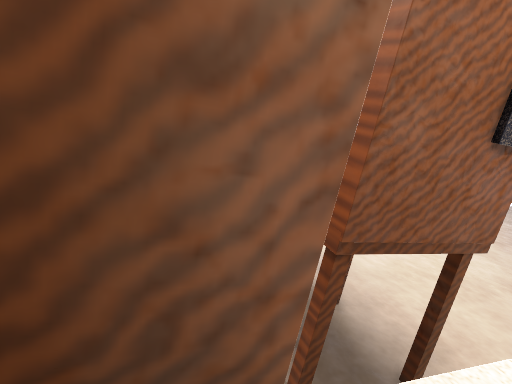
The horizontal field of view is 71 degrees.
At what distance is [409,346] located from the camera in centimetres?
122.1

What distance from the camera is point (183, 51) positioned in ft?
0.608

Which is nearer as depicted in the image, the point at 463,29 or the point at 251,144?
the point at 251,144

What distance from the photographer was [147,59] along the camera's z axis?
18.0 centimetres

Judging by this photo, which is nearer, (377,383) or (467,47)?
(467,47)

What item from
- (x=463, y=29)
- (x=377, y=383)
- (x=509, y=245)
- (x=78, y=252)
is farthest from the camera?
(x=509, y=245)

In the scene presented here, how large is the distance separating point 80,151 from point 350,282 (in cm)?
154.7

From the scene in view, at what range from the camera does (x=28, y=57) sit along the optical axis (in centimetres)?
16.1

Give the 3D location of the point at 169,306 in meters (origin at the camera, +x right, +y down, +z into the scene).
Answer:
(-0.057, 0.075, 0.234)

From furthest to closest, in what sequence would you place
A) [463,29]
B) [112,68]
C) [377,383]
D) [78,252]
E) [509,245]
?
1. [509,245]
2. [377,383]
3. [463,29]
4. [78,252]
5. [112,68]

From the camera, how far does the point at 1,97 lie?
0.533 ft

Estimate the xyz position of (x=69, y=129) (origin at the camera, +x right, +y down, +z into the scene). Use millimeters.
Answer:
(-93, -31, 177)

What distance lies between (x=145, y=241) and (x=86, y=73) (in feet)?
0.319

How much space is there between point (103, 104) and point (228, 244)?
0.113m

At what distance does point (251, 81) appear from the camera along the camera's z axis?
0.205 meters

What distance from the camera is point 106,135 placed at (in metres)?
0.185

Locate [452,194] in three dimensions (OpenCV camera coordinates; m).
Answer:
(0.424, 0.005, 0.768)

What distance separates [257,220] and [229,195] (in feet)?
0.093

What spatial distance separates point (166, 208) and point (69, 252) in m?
0.057

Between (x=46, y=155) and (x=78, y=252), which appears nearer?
(x=46, y=155)

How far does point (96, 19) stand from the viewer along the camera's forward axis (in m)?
0.166

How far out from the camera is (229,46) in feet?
0.634

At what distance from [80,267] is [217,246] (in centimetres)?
8.1
